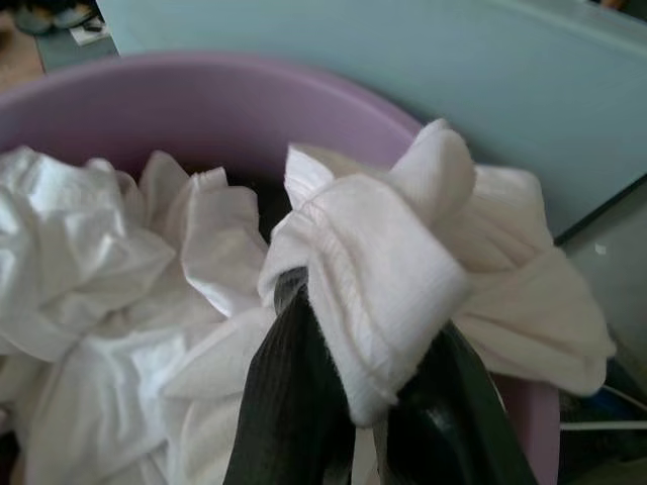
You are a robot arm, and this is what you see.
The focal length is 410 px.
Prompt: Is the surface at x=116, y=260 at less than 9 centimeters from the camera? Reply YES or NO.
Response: NO.

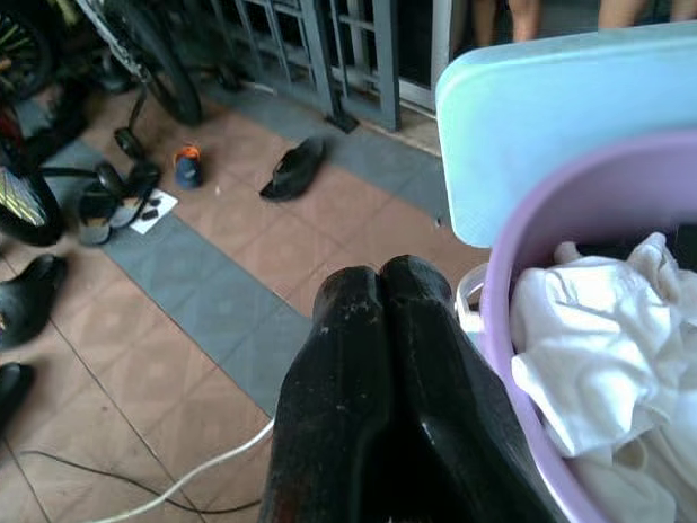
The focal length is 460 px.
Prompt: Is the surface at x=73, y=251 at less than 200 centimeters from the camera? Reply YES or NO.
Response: YES.

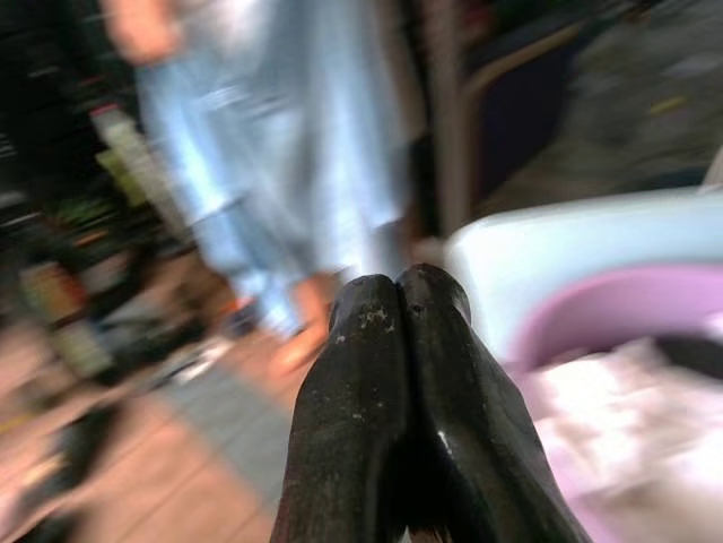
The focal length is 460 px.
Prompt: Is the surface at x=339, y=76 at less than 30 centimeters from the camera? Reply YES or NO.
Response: NO.

